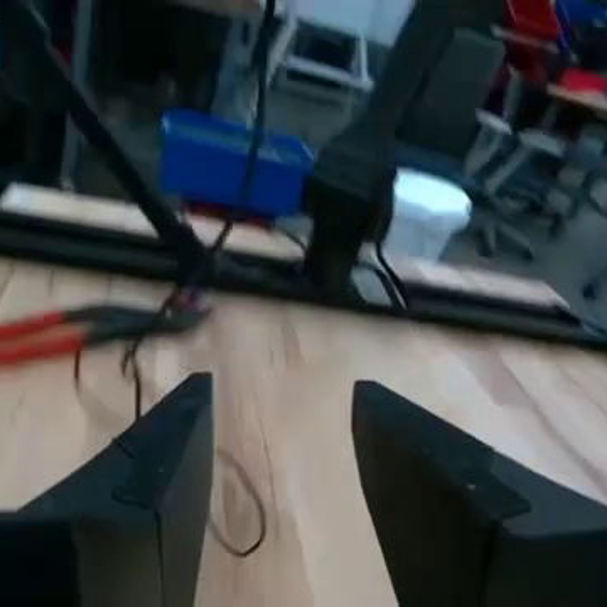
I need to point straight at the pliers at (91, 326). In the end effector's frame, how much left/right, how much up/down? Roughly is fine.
Move the gripper 13cm to the left and 11cm down.
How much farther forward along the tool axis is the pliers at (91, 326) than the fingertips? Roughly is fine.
Looks like 30cm.
